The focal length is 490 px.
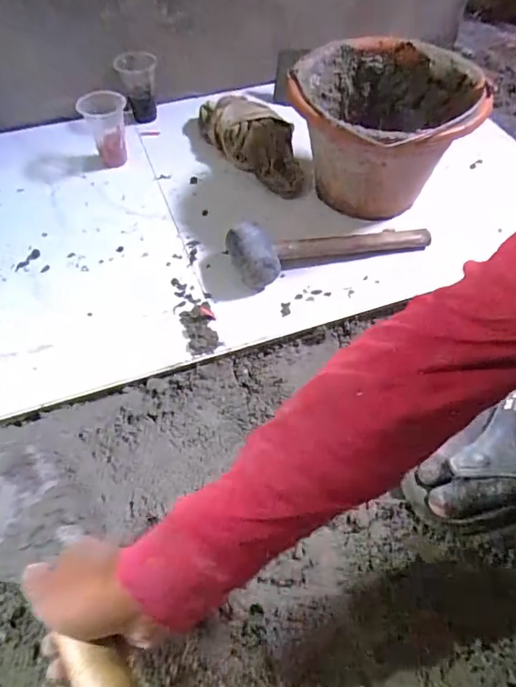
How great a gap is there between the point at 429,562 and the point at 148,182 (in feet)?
2.151

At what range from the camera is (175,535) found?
0.306 meters

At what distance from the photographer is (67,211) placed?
0.730m

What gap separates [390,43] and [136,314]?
1.739 ft

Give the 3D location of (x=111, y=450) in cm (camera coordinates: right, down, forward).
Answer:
(-15.4, 11.2, 51.8)

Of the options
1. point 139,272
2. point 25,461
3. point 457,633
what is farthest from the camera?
point 139,272

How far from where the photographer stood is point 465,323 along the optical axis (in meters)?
0.261

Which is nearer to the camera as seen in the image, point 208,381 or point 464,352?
point 464,352

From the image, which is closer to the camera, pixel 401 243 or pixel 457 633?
pixel 457 633

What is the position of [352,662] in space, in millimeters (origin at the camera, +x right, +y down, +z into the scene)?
(78, 264, 408)

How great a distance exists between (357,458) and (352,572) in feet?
0.721

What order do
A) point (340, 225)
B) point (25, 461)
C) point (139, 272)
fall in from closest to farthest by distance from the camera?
point (25, 461) → point (139, 272) → point (340, 225)

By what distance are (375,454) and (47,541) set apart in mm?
321

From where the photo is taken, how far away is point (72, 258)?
0.677 meters

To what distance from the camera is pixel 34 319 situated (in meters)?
0.613

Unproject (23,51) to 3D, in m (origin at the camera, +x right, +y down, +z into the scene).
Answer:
(-0.388, -0.483, 0.816)

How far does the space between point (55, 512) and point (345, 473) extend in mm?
315

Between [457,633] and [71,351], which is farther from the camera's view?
[71,351]

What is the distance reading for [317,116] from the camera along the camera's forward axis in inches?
23.14

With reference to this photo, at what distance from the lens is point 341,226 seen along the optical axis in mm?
751

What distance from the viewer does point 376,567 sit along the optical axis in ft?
1.489

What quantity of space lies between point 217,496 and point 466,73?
630 mm

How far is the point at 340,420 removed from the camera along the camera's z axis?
284 mm
